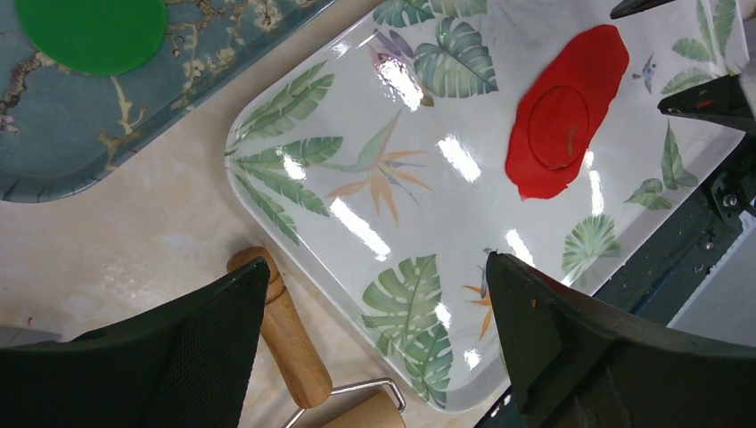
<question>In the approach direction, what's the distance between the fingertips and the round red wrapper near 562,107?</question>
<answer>189 millimeters</answer>
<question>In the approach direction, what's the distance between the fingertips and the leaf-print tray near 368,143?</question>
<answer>128 millimeters</answer>
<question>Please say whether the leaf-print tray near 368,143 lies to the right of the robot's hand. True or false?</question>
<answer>False</answer>
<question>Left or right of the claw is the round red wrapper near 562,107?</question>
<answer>Right</answer>
